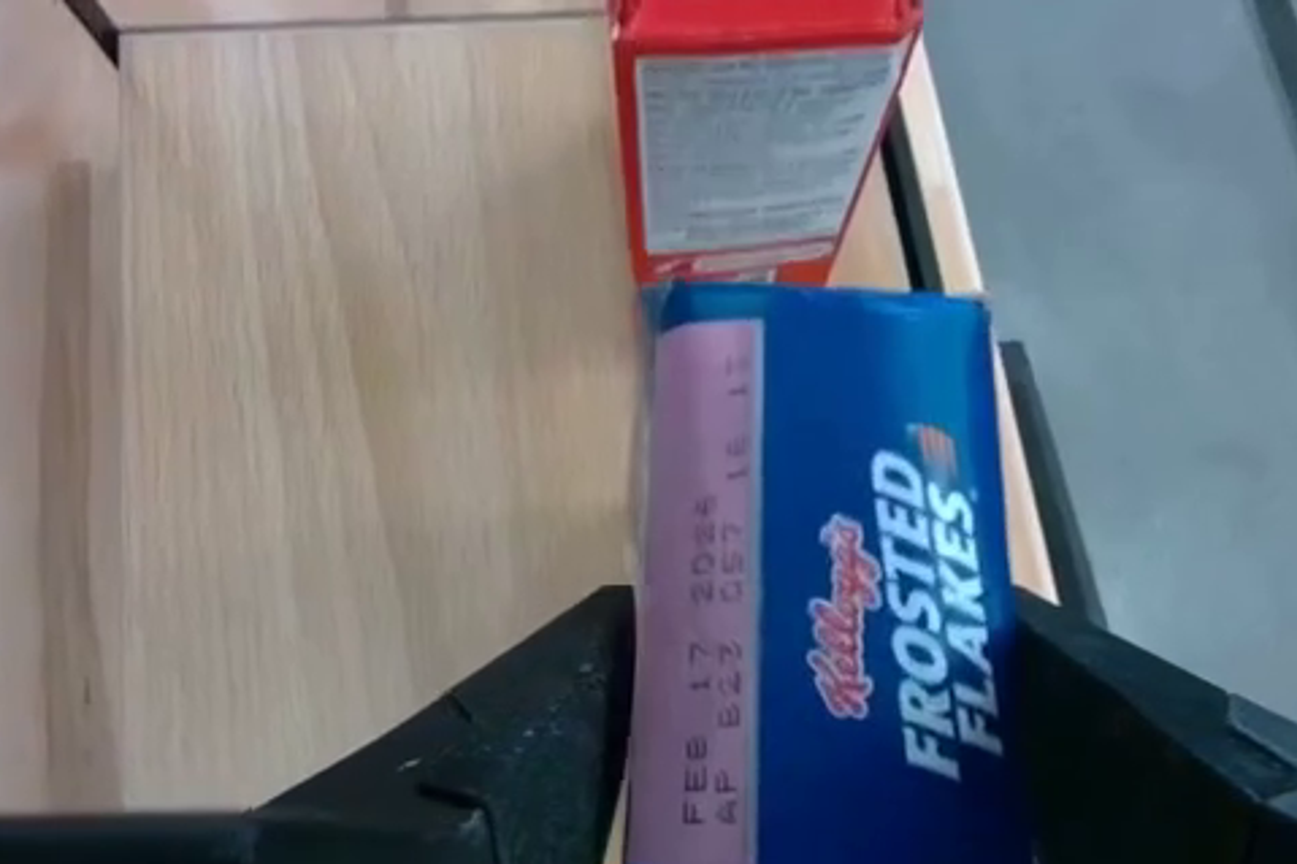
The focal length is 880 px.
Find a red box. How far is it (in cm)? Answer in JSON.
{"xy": [756, 123], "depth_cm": 12.6}
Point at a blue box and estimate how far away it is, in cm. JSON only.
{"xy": [816, 624], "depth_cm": 8.6}
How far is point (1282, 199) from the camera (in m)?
1.34
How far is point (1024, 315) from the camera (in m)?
1.22
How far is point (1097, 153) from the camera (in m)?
1.31
